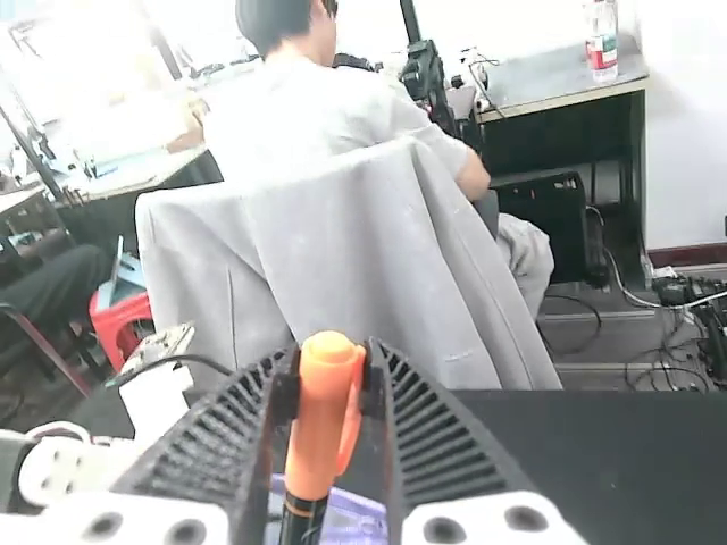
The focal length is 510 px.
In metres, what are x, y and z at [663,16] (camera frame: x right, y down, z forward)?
(0.808, -0.667, 1.355)

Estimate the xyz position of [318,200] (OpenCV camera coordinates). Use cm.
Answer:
(-4.9, -8.7, 64.9)

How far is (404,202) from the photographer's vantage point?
63.0 centimetres

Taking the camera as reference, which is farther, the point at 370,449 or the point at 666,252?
the point at 666,252

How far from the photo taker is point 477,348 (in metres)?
0.677

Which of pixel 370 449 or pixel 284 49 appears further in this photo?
pixel 284 49

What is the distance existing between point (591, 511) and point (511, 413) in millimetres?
118

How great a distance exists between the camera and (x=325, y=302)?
2.297 ft

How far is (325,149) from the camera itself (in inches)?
30.51

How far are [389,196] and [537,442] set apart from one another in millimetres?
320

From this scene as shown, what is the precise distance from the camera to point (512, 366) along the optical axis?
2.300ft

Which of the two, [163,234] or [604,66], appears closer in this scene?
[163,234]

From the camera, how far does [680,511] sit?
0.391 meters

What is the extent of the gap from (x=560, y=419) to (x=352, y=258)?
12.33 inches

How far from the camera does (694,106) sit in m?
1.424

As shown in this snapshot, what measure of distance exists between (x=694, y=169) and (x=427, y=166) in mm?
1280

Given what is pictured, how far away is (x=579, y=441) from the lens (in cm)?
46.7

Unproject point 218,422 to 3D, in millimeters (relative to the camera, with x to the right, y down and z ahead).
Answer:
(-26, 29, 98)

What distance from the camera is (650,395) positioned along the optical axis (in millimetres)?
478

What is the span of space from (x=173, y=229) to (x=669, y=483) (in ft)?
2.174

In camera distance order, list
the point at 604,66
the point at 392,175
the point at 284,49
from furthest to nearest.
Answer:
the point at 604,66 > the point at 284,49 > the point at 392,175

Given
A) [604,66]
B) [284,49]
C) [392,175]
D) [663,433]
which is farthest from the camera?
[604,66]

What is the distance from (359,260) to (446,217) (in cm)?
12.7
